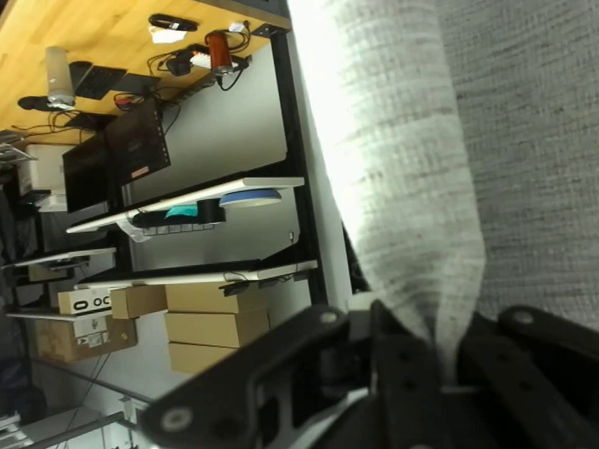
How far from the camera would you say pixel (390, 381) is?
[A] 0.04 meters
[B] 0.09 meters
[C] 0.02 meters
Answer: [B] 0.09 meters
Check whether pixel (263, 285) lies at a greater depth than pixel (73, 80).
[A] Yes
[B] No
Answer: [B] No
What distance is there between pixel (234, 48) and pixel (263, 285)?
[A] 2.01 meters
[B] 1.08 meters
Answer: [B] 1.08 meters
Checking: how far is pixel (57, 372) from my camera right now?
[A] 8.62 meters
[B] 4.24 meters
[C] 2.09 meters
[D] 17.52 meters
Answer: [B] 4.24 meters
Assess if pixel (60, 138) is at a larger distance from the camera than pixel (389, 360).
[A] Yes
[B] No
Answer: [A] Yes
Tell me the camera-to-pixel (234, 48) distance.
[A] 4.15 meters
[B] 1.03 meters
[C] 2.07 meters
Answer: [C] 2.07 meters
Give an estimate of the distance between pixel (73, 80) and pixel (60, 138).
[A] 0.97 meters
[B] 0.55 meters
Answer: [A] 0.97 meters
